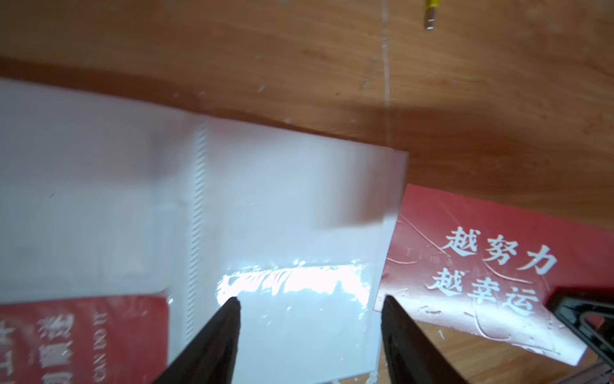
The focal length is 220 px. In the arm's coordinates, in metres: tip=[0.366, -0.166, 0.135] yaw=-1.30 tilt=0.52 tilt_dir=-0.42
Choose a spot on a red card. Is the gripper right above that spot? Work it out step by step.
Red card: pixel (480, 259)
Spot straight below the gripper: (268, 240)
Error right in the picture ≈ 0.143 m
Error up in the picture ≈ -0.004 m
Picture right, in the arm's axes = (cos(yaw), sin(yaw)) = (cos(-1.30), sin(-1.30)) = (0.267, -0.964)
Picture up, in the arm's axes = (-sin(yaw), cos(yaw)) = (0.964, 0.267)
Move = error right × picture right + error up × picture up = 0.143 × (0.267, -0.964) + (-0.004) × (0.964, 0.267) = (0.034, -0.139) m
New position = tip + move = (0.366, -0.166) + (0.034, -0.139) = (0.400, -0.305) m
Length of the move = √(0.034² + (-0.139)²) = 0.143 m
Lined up (within 0.02 m)? 0.143 ≥ 0.02, so no
